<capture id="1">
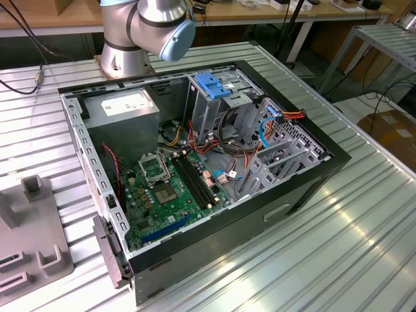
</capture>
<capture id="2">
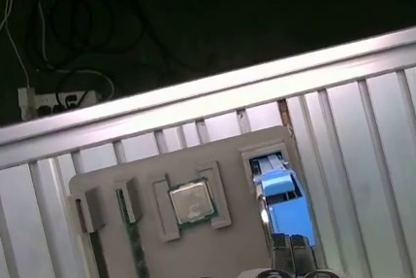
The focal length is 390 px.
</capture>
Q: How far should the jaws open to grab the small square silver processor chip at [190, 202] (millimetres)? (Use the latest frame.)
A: ~34 millimetres
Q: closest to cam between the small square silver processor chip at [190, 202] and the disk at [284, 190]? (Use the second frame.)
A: the disk
